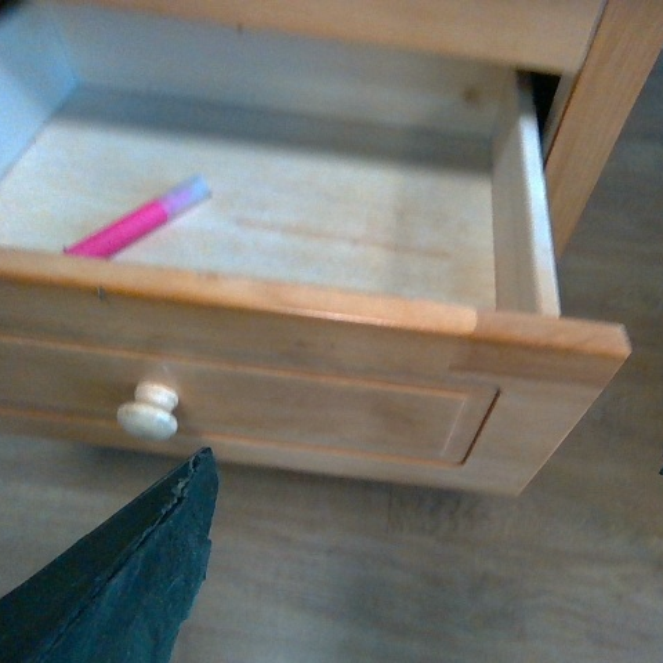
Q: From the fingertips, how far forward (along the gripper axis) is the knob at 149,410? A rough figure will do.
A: 0.11 m
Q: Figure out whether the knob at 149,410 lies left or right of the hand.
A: left
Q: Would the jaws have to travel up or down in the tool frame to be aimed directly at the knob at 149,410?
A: down
